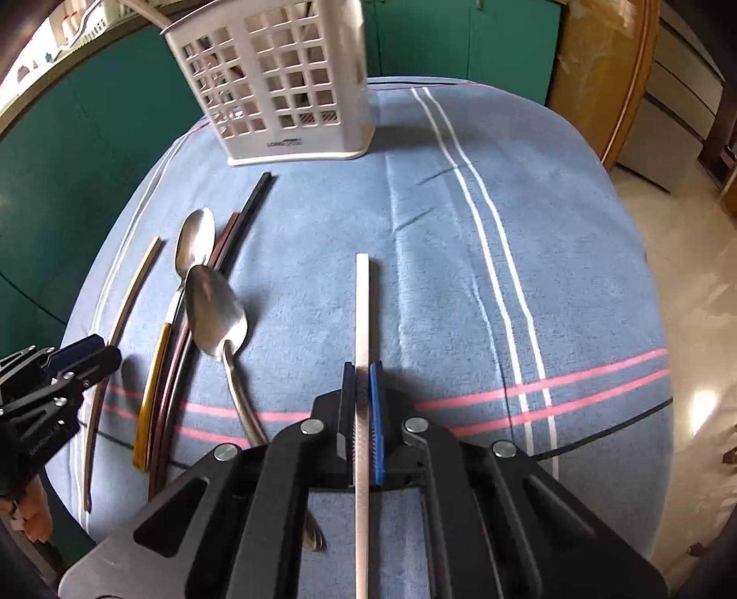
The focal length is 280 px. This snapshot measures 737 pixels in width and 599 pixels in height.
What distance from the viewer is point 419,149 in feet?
0.675

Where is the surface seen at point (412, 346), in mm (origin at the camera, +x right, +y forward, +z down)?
(23, 136, 23)

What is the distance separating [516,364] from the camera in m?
0.125

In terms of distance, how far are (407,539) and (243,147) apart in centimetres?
29.9

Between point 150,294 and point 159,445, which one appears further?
point 150,294

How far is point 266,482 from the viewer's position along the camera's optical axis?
2.17 inches

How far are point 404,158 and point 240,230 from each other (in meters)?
0.135

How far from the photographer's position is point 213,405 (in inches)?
5.08

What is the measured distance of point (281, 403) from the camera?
0.420 feet

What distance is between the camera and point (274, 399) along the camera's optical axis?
12.9 cm

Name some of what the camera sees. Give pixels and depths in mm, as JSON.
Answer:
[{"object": "blue striped cloth", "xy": [460, 276], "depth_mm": 151}, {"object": "white chopstick", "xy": [362, 314], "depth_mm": 143}, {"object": "white slotted utensil holder", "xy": [276, 87], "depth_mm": 156}]

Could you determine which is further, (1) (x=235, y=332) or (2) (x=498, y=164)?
(2) (x=498, y=164)

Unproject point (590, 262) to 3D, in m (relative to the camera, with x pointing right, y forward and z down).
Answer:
(0.151, 0.145, -0.025)

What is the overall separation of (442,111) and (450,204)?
134mm

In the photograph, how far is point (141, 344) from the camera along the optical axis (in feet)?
0.490

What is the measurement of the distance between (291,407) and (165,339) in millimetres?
96

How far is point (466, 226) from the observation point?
0.166 m

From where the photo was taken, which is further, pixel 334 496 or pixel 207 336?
pixel 207 336
